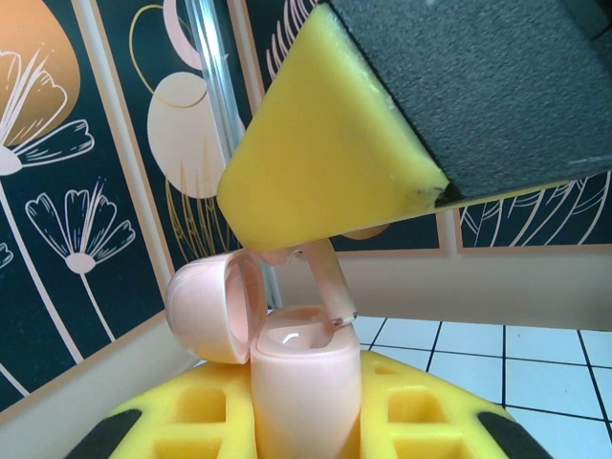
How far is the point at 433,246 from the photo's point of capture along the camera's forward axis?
716mm

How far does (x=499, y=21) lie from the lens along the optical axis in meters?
0.05

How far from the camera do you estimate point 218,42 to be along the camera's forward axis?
0.78 metres

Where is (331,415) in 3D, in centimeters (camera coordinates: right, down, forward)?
(0.4, 3.0, 6.2)

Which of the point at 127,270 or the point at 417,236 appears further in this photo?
the point at 417,236

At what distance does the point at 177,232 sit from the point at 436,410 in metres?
0.70

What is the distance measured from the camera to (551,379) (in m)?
0.48

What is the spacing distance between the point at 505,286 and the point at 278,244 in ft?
2.34

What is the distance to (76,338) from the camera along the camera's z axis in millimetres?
538

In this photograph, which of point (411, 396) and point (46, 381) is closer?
point (411, 396)

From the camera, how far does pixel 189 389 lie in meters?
0.07

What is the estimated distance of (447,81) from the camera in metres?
0.05

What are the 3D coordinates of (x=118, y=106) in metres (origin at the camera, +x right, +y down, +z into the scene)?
(-0.305, -0.205, 0.615)

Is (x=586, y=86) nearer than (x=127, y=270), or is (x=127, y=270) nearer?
(x=586, y=86)

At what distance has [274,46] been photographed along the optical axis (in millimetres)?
738

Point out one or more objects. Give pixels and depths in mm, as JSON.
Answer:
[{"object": "pink earbud", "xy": [323, 273], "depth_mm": 78}, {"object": "pale pink round charging case", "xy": [307, 393], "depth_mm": 61}]

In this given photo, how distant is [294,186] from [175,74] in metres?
0.77

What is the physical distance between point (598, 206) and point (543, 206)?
0.07 meters
